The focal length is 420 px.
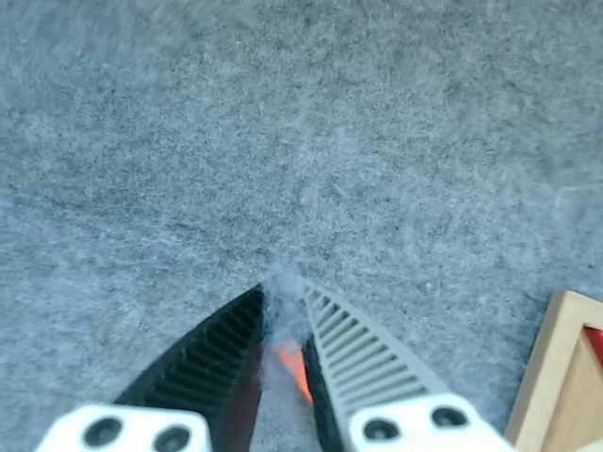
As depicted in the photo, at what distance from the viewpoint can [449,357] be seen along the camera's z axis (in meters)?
0.161

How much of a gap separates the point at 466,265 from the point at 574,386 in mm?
55

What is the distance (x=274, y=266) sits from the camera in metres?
0.163

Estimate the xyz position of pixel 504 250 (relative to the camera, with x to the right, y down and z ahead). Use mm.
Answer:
(78, 10, 165)

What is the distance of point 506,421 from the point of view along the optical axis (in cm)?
15.9

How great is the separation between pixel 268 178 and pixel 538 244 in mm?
107

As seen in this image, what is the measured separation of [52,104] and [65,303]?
7.7 centimetres

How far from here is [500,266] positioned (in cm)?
16.4

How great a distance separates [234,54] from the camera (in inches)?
6.72

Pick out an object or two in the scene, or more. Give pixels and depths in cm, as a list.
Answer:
- grey carpet [283,113]: 16.9 cm
- wooden tray [551,377]: 15.3 cm

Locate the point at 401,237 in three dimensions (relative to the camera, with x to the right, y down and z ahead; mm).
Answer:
(39, 5, 164)

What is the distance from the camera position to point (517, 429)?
0.502 feet

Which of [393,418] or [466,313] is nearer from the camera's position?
[393,418]

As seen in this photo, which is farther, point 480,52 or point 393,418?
point 480,52

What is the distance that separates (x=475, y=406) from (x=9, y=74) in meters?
0.220

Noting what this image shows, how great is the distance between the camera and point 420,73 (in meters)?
0.171

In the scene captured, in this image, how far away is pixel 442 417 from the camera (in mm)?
73
